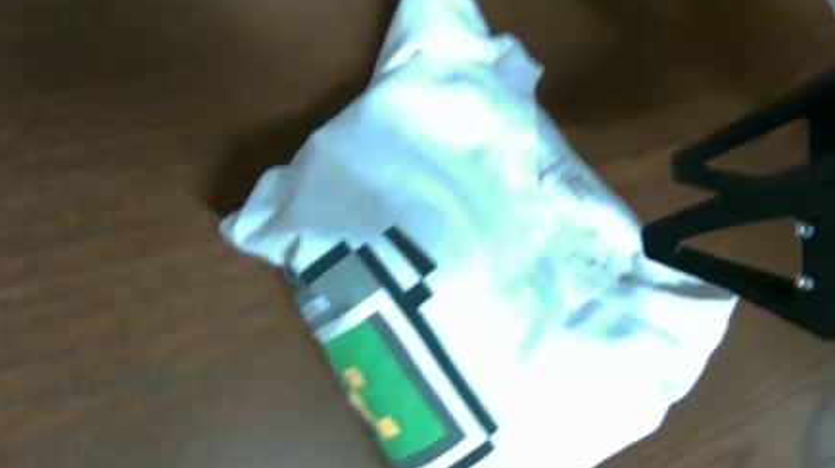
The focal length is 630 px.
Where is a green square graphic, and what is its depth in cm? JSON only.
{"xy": [390, 403], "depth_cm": 25.7}
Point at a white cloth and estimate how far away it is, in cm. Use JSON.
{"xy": [519, 342], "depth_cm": 28.0}
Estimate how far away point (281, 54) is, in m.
0.31
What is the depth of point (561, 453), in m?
0.30
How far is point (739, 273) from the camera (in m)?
0.24
